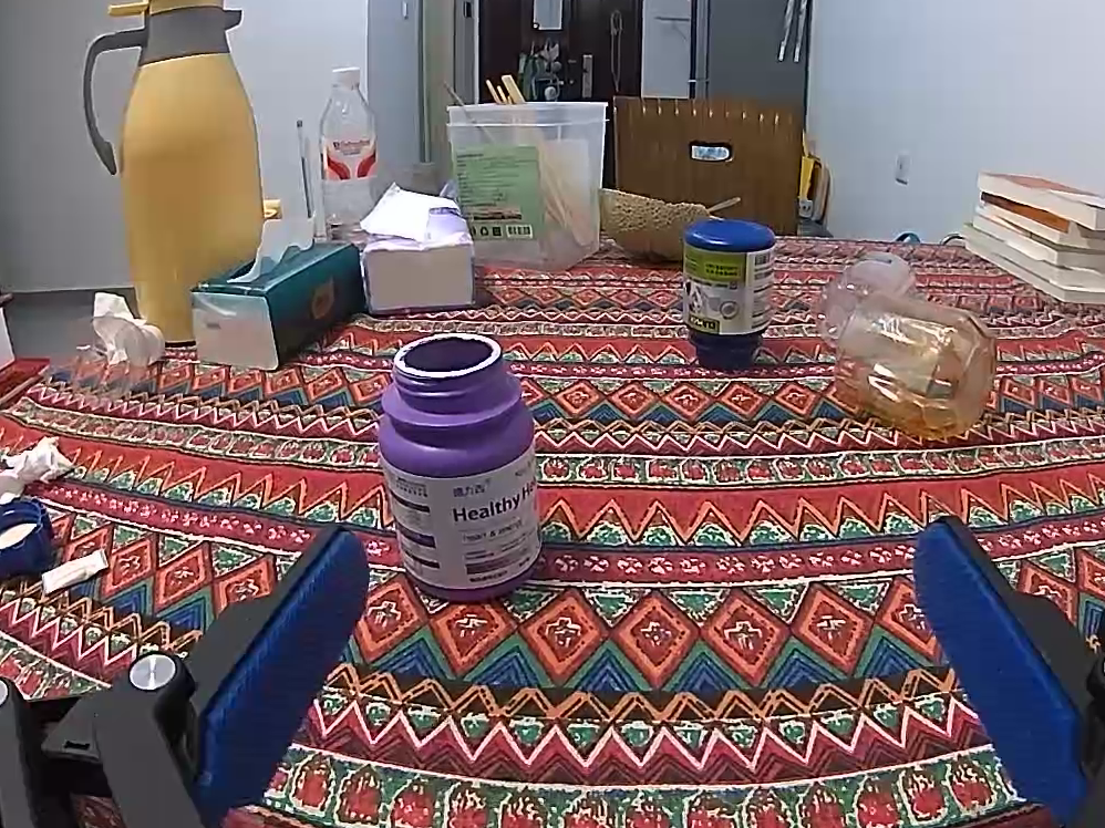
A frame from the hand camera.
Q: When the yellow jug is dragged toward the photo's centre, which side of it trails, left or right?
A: Left
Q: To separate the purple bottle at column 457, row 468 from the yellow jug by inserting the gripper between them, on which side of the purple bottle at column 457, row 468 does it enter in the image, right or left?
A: Left
